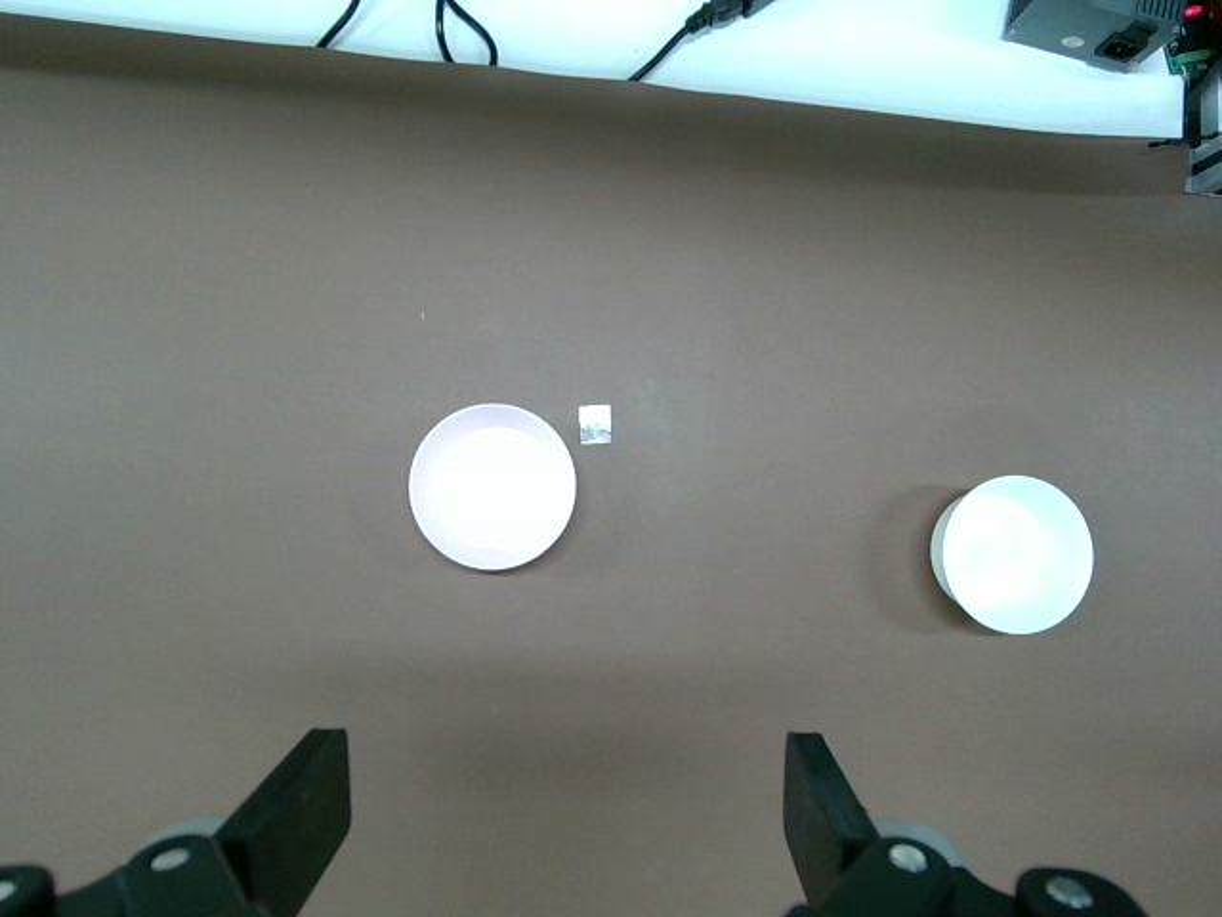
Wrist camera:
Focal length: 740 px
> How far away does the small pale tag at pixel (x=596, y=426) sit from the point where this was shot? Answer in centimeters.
58.0 centimeters.
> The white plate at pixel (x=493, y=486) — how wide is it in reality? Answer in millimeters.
125 millimeters.
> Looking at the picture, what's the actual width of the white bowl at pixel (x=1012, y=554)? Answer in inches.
4.9 inches.
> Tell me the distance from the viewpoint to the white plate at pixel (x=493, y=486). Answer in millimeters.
572 millimeters.
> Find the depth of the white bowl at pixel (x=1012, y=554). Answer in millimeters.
586 millimeters.
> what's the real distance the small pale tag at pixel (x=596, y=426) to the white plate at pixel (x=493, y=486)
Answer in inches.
3.6 inches.
